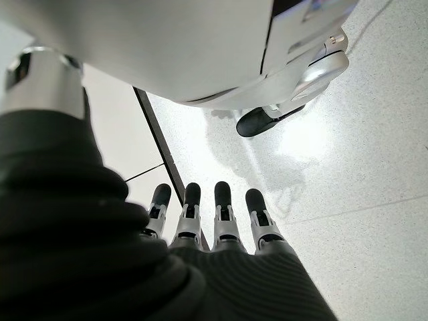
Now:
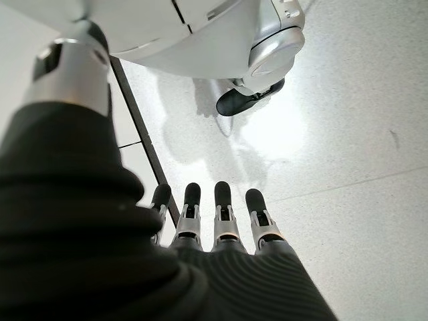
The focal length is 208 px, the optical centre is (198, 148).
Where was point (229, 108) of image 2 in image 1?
[250, 130]
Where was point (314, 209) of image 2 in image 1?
[345, 230]
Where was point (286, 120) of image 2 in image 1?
[309, 138]
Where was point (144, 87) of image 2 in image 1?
[166, 110]
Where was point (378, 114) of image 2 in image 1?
[411, 130]
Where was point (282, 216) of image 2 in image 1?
[310, 237]
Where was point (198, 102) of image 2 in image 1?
[217, 123]
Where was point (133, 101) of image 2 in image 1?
[156, 123]
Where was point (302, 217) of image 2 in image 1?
[332, 238]
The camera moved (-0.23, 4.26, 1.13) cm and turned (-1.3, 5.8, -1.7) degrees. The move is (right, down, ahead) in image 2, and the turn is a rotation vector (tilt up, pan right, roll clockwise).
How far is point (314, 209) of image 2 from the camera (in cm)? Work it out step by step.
In image 1: (345, 230)
Lens distortion: too large to triangulate
Depth ~ 57.7 cm
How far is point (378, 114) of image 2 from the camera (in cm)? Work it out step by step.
In image 1: (411, 130)
Lens distortion: too large to triangulate
Depth ~ 50.7 cm
